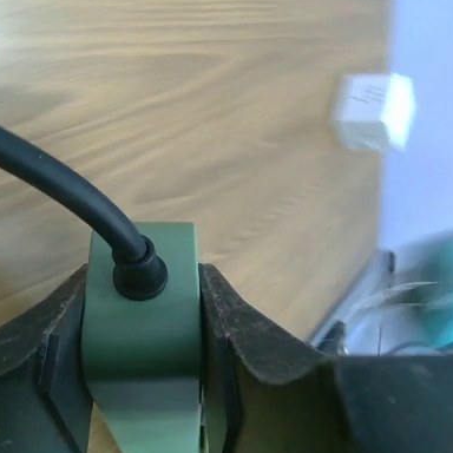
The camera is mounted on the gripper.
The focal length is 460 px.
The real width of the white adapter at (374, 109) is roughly 9 centimetres.
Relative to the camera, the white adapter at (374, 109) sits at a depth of 47 centimetres.
